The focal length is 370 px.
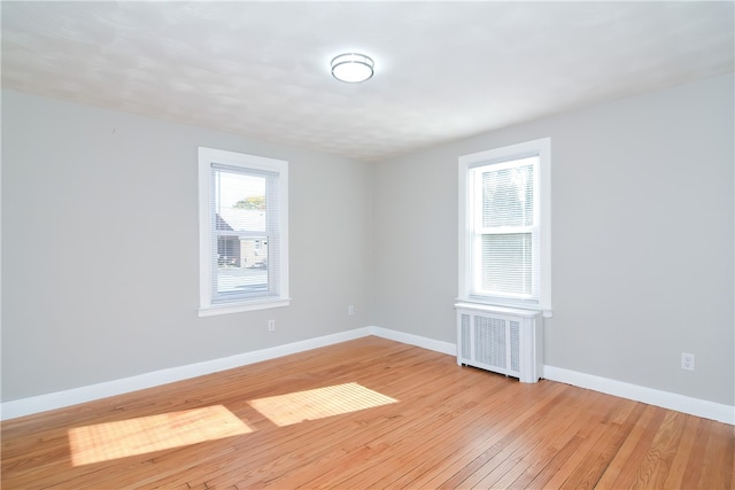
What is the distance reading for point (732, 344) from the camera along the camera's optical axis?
8.93 ft

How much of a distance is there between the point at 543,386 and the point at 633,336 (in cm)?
88

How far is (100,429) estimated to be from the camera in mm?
2730

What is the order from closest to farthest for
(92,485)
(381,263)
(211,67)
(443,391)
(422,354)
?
(92,485) < (211,67) < (443,391) < (422,354) < (381,263)

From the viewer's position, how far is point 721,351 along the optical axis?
2.76m

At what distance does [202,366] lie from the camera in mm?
3893

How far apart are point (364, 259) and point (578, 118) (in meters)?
3.18

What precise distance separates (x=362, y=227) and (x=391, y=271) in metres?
0.77

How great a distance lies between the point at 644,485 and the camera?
206 centimetres

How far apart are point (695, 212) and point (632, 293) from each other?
2.53 ft

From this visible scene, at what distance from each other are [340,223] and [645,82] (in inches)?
140

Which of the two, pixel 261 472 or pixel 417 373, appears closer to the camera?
pixel 261 472

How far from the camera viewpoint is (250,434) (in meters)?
2.67

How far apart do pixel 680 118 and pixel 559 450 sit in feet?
8.75

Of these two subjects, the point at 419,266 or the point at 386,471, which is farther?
the point at 419,266

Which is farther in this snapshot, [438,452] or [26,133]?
[26,133]

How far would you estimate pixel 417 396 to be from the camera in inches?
130

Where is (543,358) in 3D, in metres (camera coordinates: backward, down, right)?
(-3.71, 1.13, 1.75)

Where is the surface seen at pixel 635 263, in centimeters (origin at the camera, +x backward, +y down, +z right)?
(-316, 15, 226)

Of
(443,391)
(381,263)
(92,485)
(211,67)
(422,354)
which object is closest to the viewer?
(92,485)

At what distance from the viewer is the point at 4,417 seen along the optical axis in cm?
287

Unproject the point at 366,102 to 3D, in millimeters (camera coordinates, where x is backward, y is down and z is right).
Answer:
(-3225, -1227, -5)

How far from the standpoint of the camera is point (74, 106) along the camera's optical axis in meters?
3.19
